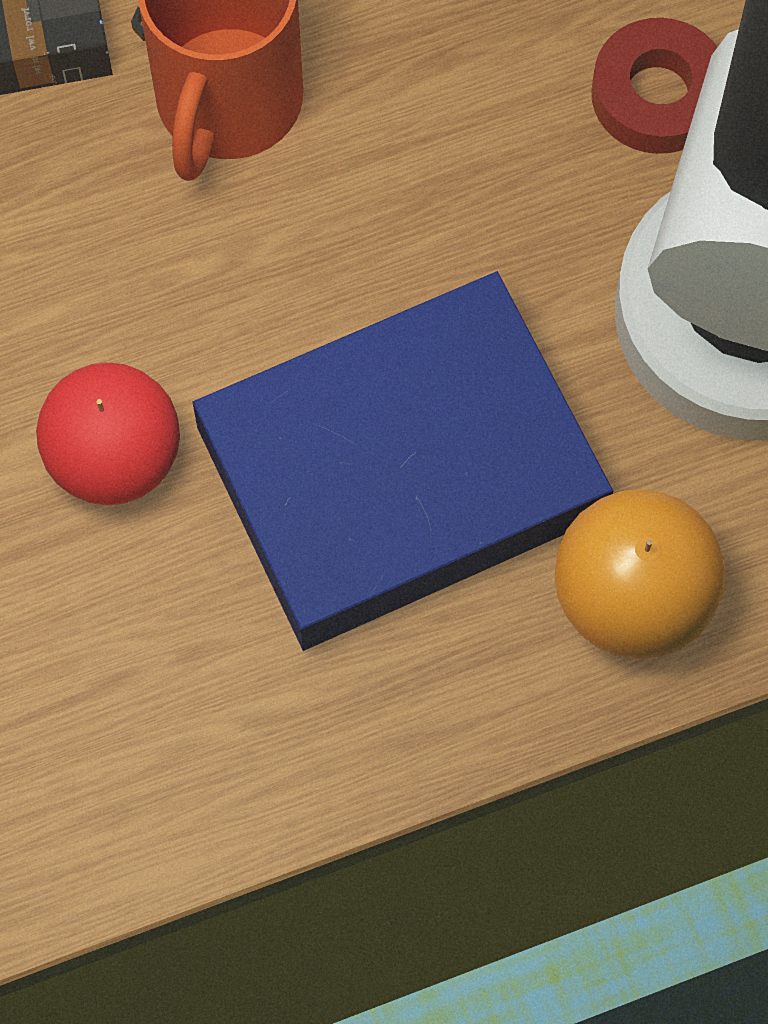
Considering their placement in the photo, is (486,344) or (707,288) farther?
(486,344)

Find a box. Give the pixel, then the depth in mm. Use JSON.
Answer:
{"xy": [400, 459], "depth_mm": 1211}

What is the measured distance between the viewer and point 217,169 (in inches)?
51.34

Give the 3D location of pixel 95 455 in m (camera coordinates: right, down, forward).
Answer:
(-0.135, -0.026, 1.190)

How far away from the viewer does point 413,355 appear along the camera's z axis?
4.033ft

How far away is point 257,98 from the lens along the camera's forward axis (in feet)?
4.114

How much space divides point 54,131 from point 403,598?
1.029ft

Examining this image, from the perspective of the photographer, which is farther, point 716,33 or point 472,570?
point 716,33

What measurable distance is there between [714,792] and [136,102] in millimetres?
796

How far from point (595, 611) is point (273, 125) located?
0.312 metres

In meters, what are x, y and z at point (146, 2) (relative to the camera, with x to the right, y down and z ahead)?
(-0.115, -0.248, 1.234)

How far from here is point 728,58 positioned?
1137 millimetres

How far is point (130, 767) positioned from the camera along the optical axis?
1200 mm

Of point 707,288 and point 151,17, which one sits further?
point 151,17

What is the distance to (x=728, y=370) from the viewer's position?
4.033 ft

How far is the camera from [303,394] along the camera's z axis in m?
1.222

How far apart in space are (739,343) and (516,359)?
10.7cm

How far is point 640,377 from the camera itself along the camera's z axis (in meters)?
1.255
